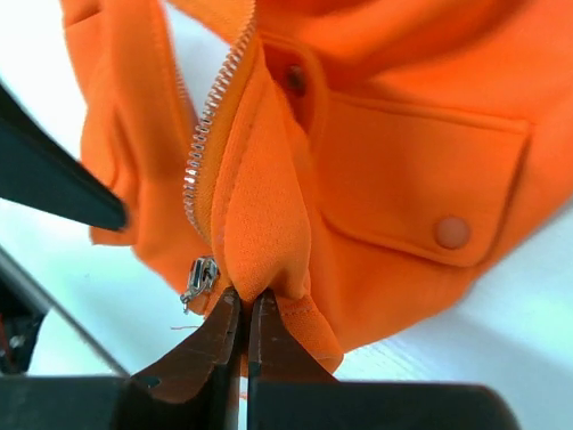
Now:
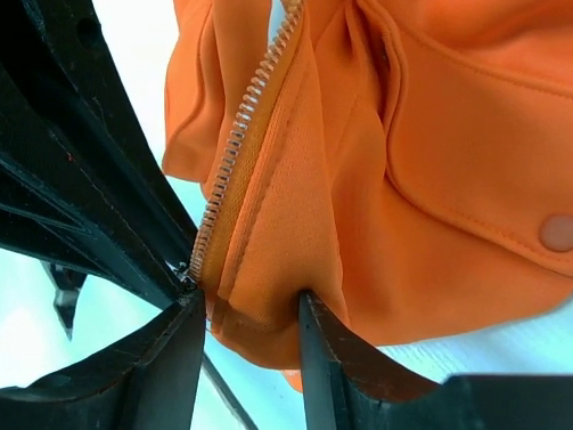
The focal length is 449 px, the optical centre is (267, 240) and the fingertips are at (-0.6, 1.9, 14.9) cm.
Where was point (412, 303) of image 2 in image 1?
[350, 314]
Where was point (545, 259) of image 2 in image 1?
[443, 257]
